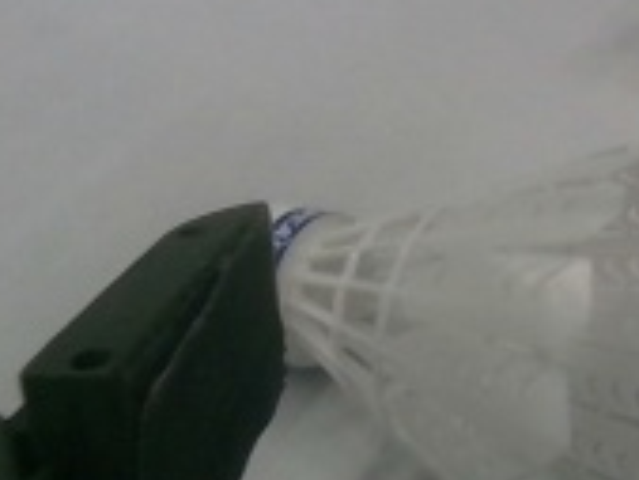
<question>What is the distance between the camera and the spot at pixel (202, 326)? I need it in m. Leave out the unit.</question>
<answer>0.081</answer>
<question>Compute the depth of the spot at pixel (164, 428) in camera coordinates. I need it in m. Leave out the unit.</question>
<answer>0.074</answer>
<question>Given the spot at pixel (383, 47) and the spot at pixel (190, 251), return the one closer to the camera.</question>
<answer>spot at pixel (190, 251)</answer>
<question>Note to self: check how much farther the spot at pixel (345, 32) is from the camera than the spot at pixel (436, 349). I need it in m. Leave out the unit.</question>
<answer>0.116</answer>
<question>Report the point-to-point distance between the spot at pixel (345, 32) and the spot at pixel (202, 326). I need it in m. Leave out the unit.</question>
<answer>0.154</answer>
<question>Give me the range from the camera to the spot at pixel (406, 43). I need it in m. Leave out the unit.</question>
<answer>0.215</answer>
